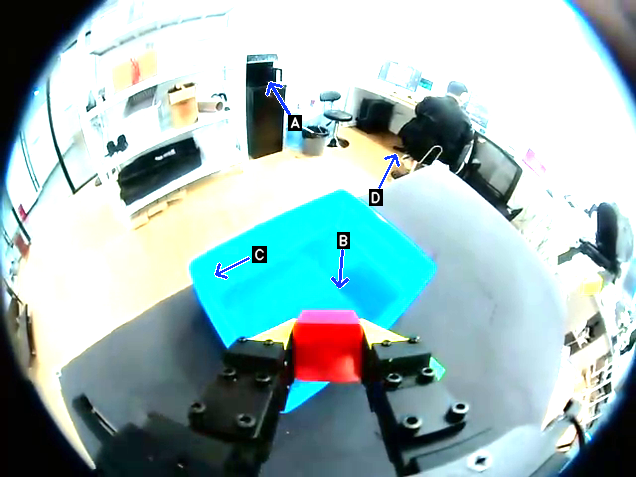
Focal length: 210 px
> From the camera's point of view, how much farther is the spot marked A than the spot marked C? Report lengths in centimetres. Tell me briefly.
About 112.3 centimetres further away.
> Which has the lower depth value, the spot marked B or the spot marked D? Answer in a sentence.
That would be the spot marked B.
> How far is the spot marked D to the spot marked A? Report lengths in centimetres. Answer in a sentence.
My estimate is 158.9 centimetres.
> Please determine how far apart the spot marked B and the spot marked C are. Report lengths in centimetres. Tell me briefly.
Estimated: 15.3 centimetres.
